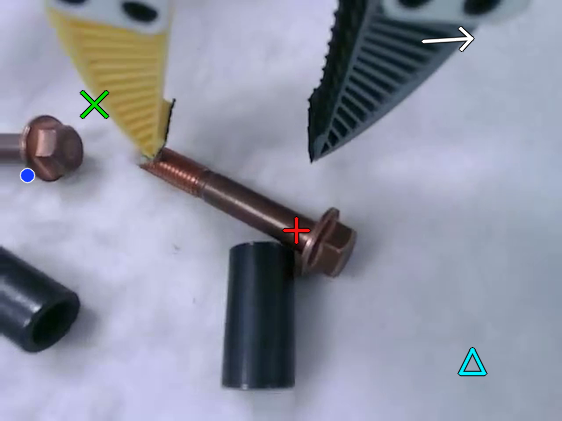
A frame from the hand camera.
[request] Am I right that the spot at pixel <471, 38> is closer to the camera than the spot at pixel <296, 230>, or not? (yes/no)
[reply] no
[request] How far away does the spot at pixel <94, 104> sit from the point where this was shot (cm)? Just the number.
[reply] 14.6
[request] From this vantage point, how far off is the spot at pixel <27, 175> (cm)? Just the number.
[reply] 13.6
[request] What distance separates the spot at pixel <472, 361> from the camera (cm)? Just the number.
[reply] 10.8
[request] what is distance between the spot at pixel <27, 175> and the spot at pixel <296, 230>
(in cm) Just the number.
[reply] 9.6
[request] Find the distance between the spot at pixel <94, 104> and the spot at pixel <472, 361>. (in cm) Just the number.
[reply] 15.0
